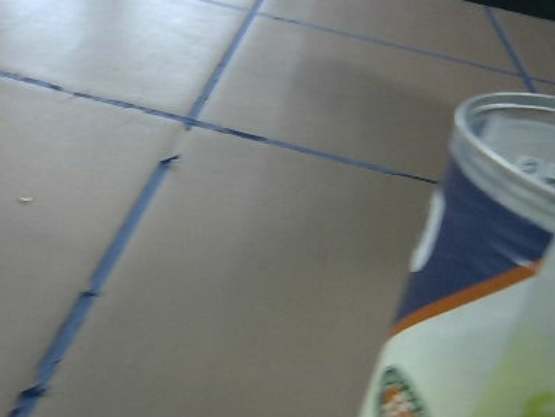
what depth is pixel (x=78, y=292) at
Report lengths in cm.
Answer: 40.3cm.
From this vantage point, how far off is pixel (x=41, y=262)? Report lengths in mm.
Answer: 418mm.
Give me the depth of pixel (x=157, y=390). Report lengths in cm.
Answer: 35.4cm.
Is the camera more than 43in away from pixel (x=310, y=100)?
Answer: No.
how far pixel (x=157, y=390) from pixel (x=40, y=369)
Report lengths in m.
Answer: 0.064m.
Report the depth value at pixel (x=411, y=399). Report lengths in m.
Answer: 0.224m.
